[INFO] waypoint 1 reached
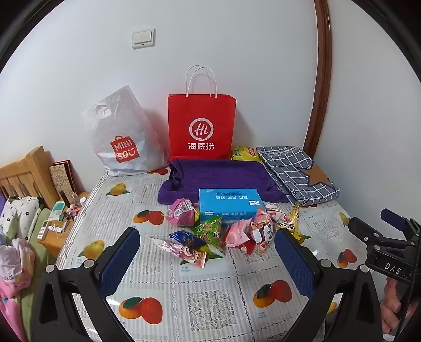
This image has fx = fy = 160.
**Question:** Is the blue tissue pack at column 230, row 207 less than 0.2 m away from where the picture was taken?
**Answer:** no

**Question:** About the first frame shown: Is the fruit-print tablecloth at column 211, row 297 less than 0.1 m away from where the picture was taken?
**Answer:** no

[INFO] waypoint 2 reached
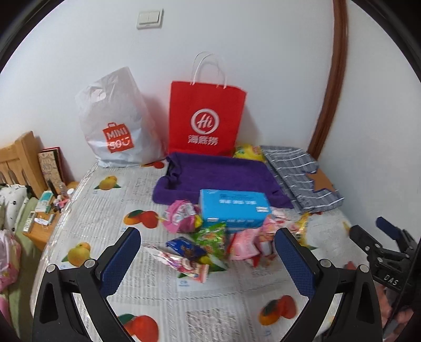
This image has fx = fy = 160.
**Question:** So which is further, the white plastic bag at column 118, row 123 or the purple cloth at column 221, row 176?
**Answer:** the purple cloth

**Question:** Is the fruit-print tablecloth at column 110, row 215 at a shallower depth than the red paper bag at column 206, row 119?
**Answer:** yes

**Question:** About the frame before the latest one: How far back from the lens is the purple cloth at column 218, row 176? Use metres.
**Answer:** 0.569 m

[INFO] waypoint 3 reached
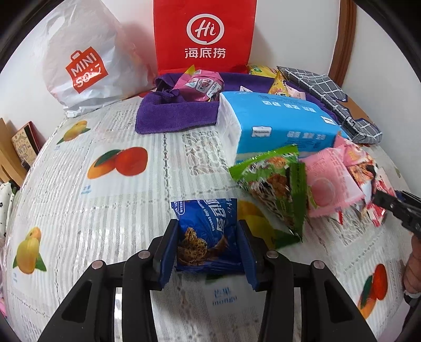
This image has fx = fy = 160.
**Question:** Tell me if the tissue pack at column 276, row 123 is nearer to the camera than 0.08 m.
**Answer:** no

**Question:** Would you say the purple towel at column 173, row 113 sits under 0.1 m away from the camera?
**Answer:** no

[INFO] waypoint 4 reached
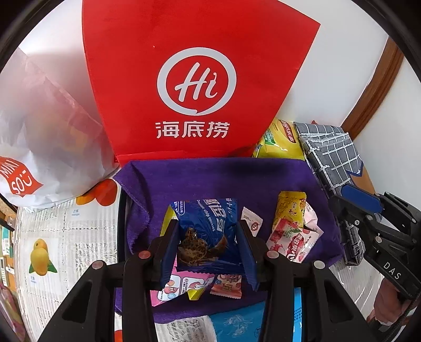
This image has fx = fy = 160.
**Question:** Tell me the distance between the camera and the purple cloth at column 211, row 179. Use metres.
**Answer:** 0.258 m

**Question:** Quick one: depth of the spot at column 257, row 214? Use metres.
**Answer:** 0.241 m

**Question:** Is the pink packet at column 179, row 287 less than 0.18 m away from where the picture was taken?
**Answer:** yes

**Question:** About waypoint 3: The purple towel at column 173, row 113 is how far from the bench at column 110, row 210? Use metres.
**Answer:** 0.140 m

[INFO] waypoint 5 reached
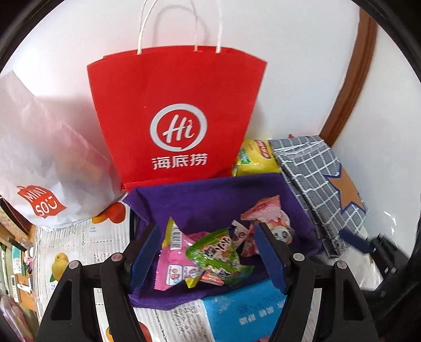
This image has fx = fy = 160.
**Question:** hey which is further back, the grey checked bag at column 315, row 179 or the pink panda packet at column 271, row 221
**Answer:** the grey checked bag

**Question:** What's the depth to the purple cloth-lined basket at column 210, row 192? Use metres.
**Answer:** 0.332 m

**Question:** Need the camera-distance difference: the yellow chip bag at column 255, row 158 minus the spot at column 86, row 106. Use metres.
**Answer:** 0.155 m

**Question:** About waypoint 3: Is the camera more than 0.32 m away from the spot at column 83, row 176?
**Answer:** no

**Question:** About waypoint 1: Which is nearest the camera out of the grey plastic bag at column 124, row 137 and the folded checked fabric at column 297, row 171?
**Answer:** the grey plastic bag

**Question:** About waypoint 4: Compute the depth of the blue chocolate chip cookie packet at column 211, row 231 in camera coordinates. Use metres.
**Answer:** 0.105 m

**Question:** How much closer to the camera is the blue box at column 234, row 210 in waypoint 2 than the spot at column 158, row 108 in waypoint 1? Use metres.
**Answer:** 0.251 m

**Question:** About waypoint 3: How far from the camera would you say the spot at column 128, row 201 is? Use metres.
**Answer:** 0.140 m

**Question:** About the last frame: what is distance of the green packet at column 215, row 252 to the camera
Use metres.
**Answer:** 0.177 m

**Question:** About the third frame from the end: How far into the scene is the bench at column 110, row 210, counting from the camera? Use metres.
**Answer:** 0.132 m

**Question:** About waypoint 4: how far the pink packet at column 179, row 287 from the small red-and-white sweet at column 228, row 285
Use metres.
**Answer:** 0.066 m

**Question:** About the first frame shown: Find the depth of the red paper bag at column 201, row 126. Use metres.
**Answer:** 0.535 m

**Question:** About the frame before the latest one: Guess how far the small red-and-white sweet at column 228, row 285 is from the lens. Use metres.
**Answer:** 0.161 m

